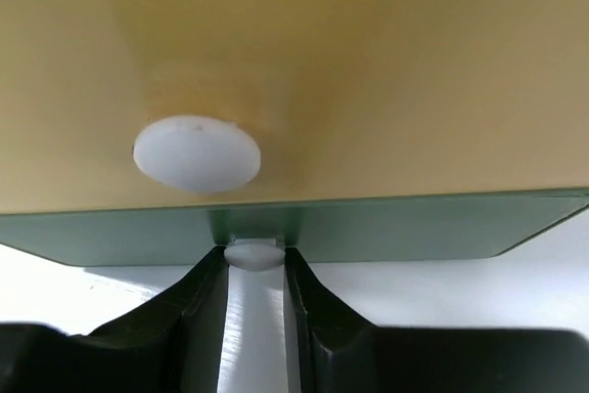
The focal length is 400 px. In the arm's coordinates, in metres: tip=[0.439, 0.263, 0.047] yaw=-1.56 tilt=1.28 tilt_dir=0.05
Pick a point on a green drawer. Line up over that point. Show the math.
Green drawer: at (395, 230)
Spot straight below the gripper: (255, 258)
Offset right in the image: about 0.048 m
Offset up in the image: about 0.001 m
Image right, in the arm's axes = (cos(yaw), sin(yaw)) = (cos(-1.56), sin(-1.56)) = (0.011, -1.000)
Image up, in the arm's axes = (-sin(yaw), cos(yaw)) = (1.000, 0.011)
Move = offset right * image right + offset up * image up = 0.048 * (0.011, -1.000) + 0.001 * (1.000, 0.011) = (0.002, -0.048) m
New position = tip + move = (0.439, 0.263) + (0.002, -0.048) = (0.441, 0.215) m
Distance to move = sqrt(0.002^2 + (-0.048)^2) = 0.048 m
Lined up before the move (within 0.02 m)? 0.048 >= 0.02, so no
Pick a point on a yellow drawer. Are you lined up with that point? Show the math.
Yellow drawer: at (395, 77)
Spot straight below the gripper: (255, 258)
Offset right in the image: about 0.040 m
Offset up in the image: about 0.003 m
Image right, in the arm's axes = (cos(yaw), sin(yaw)) = (cos(-1.56), sin(-1.56)) = (0.011, -1.000)
Image up, in the arm's axes = (-sin(yaw), cos(yaw)) = (1.000, 0.011)
Move = offset right * image right + offset up * image up = 0.040 * (0.011, -1.000) + 0.003 * (1.000, 0.011) = (0.003, -0.040) m
New position = tip + move = (0.439, 0.263) + (0.003, -0.040) = (0.442, 0.223) m
Distance to move = sqrt(0.003^2 + (-0.040)^2) = 0.040 m
Lined up (within 0.02 m)? 0.040 >= 0.02, so no
